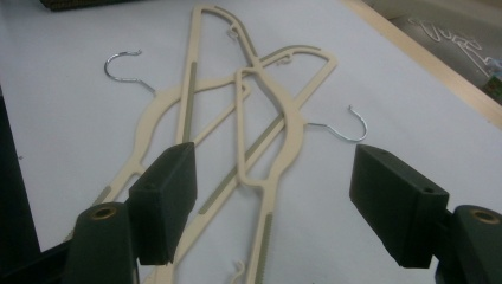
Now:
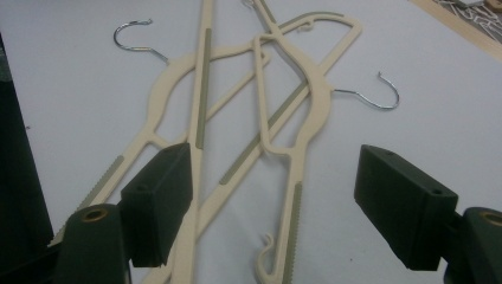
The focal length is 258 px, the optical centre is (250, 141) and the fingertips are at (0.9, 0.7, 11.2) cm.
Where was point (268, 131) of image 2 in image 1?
[244, 163]
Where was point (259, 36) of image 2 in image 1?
[241, 69]
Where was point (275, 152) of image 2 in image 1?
[249, 184]
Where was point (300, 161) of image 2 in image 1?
[272, 192]
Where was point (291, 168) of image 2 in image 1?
[264, 199]
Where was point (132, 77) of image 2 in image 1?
[120, 108]
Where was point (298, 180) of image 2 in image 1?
[270, 211]
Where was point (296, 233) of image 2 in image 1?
[265, 260]
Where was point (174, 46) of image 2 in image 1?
[161, 78]
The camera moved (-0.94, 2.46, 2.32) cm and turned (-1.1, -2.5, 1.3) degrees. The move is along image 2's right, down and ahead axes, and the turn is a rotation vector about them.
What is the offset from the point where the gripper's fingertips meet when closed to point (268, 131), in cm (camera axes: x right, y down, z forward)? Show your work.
In image 1: (244, 163)
Lens distortion: small
Corrected for the turn = (244, 163) rotated by (1.1, 2.5, -1.3) degrees = (256, 158)
Shift in y = 158 − 131 = 27 px
Pixels from centre = 158 − 141 = 17 px
Depth = (focal length × move down − pixels from centre × move ahead) ÷ shift = (258 × 2.46 − 17 × 2.32) ÷ 27 = (634.68 − 39.44) ÷ 27 = 595.24 ÷ 27 = 22.0 cm
Right of the camera = (x − centre x) × depth ÷ focal length = (268 − 250) × 22.0 ÷ 258 = 1.5 cm
Down from the camera = (y − centre y) × depth ÷ focal length = (131 − 141) × 22.0 ÷ 258 = -0.9 cm
From the fingertips = (right, down, depth) − fingertips = (1.5, -0.9, 22.0) − (0.9, 0.7, 11.2) = (0.6, -1.6, 10.8) cm
Would closing now pinch that exact spot? no
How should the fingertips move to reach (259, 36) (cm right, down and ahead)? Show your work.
In image 1: (241, 69)
Lens distortion: small
Corrected for the turn = (241, 69) rotated by (1.1, 2.5, -1.3) degrees = (251, 64)
Shift in y = 64 − 36 = 28 px
Pixels from centre = 64 − 141 = -77 px
Depth = (focal length × move down − pixels from centre × move ahead) ÷ shift = (258 × 2.46 − (-77) × 2.32) ÷ 28 = (634.68 − (-178.64)) ÷ 28 = 813.32 ÷ 28 = 29.0 cm
Right of the camera ≈ 1.1 cm
Down from the camera ≈ -12.0 cm
From the fingertips = (right, down, depth) − fingertips = (1.1, -12.0, 29.0) − (0.9, 0.7, 11.2) = (0.2, -12.7, 17.8) cm
Would closing now pinch that exact spot? no
